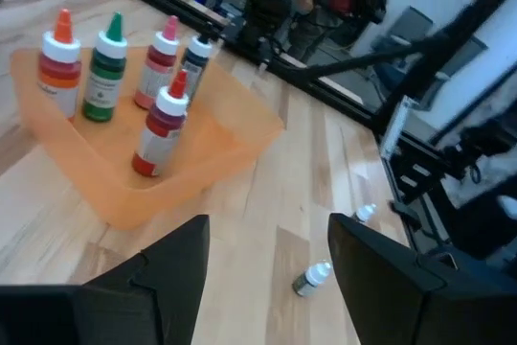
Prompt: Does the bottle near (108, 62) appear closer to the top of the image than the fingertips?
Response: yes

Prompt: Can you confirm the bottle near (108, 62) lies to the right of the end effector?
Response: no

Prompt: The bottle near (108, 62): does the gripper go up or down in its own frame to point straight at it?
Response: up

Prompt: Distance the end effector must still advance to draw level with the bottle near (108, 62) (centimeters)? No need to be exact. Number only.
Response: 23

